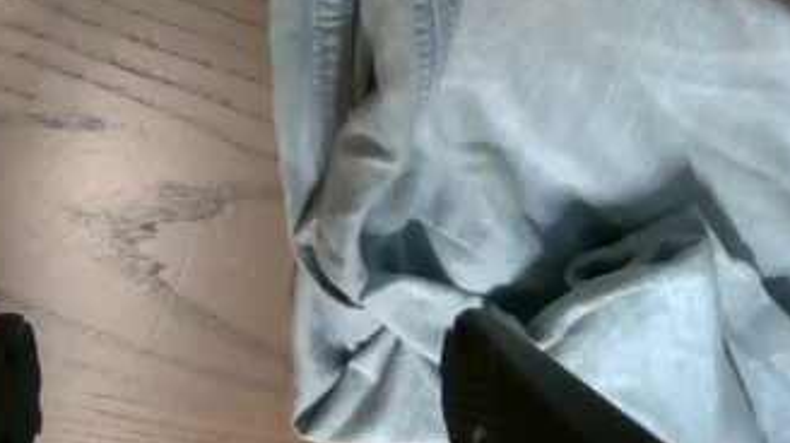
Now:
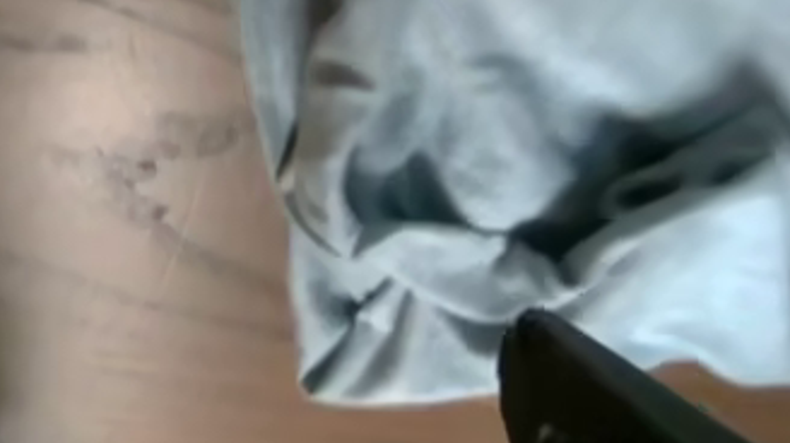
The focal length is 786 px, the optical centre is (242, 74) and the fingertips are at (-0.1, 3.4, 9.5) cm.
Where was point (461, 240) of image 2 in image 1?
[446, 297]
